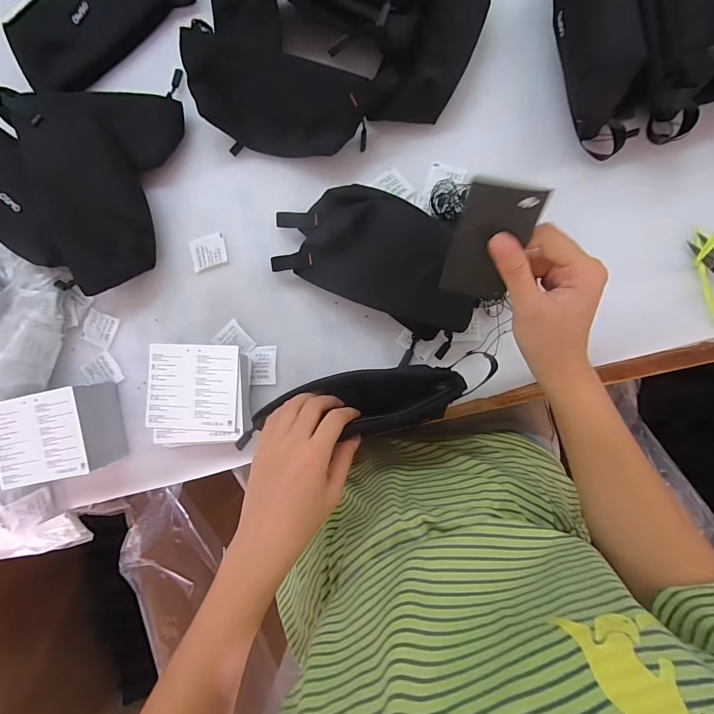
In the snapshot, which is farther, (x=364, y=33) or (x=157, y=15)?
(x=157, y=15)

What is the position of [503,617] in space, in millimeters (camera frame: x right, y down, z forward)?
(94, 168, 241)

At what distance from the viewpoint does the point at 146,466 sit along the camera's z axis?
0.430 meters

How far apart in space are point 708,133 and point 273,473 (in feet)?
1.791

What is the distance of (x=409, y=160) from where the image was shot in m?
0.426

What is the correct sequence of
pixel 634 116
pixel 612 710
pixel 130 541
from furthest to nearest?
1. pixel 130 541
2. pixel 634 116
3. pixel 612 710

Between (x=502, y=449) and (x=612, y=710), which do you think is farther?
(x=502, y=449)

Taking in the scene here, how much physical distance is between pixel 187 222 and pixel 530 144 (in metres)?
0.396

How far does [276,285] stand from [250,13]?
0.275 metres

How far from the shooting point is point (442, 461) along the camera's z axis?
410 mm

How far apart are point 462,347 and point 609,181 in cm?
24.0

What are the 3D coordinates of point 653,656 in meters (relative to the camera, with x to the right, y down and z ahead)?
(0.148, 0.149, 0.187)

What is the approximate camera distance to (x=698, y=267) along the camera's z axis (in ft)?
1.267

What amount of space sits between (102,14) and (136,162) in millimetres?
185

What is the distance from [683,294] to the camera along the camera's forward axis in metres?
0.399

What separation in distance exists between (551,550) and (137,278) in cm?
49.6

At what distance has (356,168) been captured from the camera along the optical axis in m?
0.427

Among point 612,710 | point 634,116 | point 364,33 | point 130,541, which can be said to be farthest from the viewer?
point 130,541

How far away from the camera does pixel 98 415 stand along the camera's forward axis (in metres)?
0.407

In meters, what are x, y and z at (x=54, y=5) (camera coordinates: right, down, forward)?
(-0.343, -0.398, 0.424)

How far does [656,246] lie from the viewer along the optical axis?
1.329ft

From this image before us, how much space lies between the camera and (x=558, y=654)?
20.3 cm
